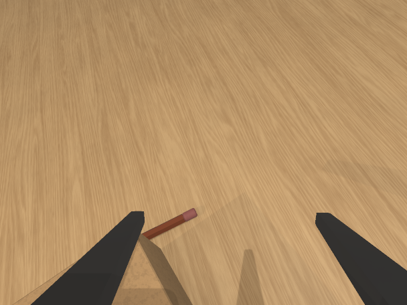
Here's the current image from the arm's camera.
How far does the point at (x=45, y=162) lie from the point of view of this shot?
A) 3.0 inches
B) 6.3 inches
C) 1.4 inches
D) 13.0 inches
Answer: D
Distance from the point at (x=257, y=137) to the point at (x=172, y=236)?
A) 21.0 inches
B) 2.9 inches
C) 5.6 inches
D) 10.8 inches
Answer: C
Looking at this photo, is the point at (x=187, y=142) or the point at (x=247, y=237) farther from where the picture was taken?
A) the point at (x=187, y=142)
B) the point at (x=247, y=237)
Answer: A
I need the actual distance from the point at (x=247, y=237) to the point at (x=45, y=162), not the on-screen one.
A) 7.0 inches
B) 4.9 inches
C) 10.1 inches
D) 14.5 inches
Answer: C
